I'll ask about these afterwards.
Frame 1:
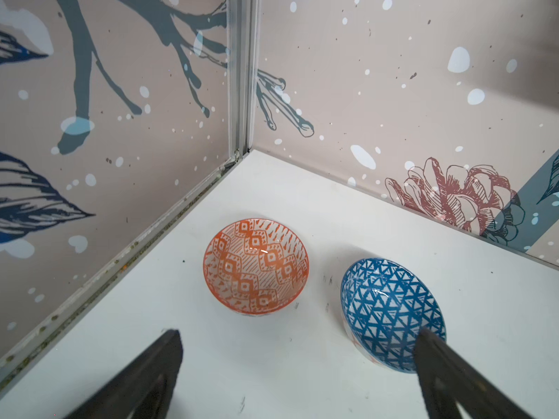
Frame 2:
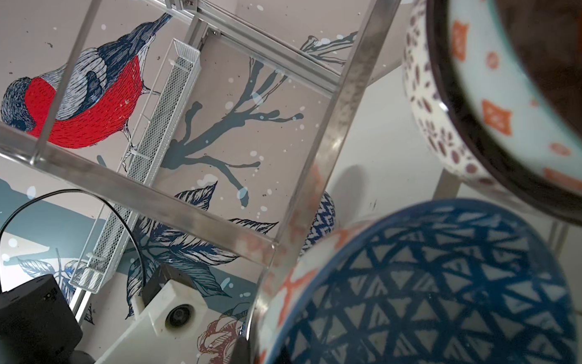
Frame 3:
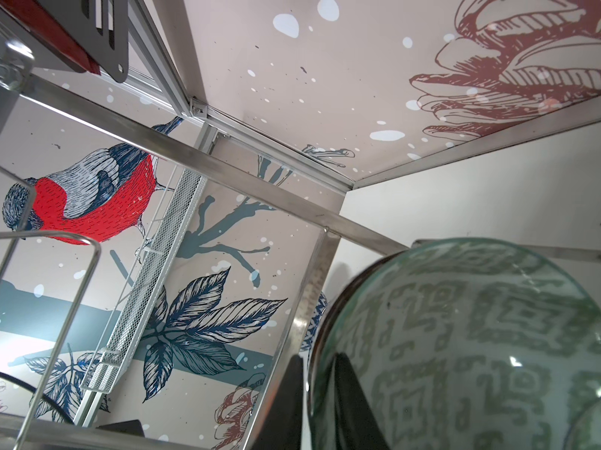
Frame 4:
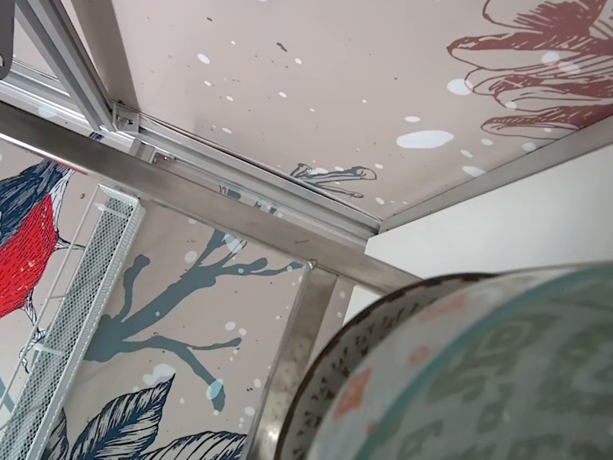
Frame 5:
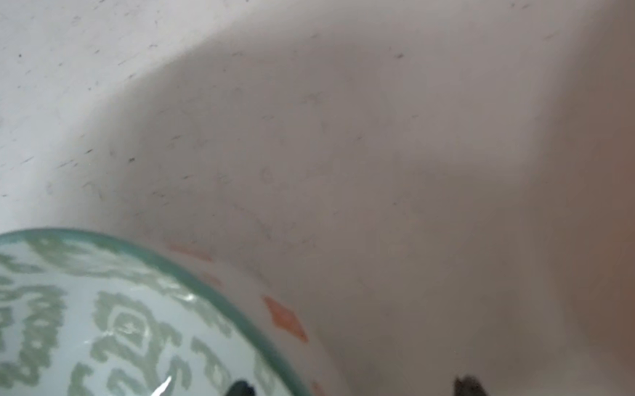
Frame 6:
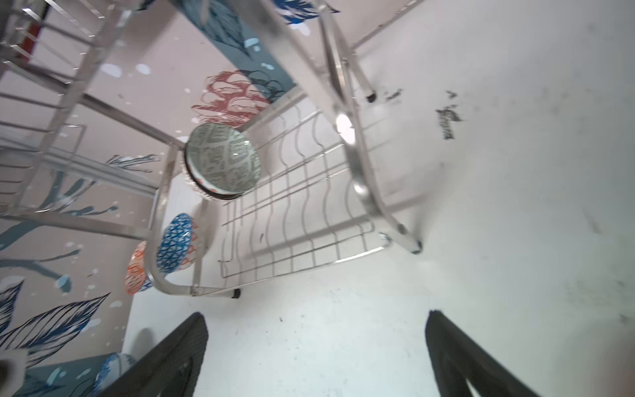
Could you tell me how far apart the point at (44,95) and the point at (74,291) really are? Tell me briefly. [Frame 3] Roughly 60.3 cm.
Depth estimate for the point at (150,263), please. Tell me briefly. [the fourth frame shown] Roughly 63.6 cm.
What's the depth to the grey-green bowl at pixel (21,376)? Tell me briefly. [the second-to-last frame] Roughly 12.8 cm from the viewpoint.
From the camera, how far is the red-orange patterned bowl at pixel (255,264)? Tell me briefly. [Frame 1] About 31.5 cm.
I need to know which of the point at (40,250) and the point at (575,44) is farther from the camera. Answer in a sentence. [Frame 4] It would be the point at (40,250).
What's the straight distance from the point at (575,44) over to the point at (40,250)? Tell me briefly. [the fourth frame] Close to 65.1 cm.
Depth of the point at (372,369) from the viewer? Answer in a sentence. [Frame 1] Its depth is about 25.8 cm.
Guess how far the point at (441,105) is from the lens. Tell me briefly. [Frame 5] 11.6 cm or so.
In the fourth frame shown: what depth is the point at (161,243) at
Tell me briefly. Looks like 64.3 cm.
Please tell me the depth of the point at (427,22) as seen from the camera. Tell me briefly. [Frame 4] Roughly 29.3 cm.
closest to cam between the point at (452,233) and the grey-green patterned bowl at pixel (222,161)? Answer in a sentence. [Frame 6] The point at (452,233) is closer.
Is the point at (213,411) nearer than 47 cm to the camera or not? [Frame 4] No
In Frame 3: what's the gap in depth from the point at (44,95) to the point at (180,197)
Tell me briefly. Around 44.0 cm, I think.
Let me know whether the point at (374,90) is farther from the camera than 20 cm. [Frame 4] Yes
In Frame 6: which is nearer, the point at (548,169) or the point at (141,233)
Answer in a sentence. The closer one is the point at (548,169).
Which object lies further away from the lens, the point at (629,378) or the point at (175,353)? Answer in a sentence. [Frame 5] The point at (175,353) is further.
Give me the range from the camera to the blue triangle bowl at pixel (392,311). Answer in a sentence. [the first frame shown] The depth is 29.1 cm.
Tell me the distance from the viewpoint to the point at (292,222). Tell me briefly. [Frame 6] About 37.4 cm.
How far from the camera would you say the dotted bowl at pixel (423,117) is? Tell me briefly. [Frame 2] 10.1 cm from the camera.
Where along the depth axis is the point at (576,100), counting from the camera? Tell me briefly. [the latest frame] Depth: 21.9 cm.
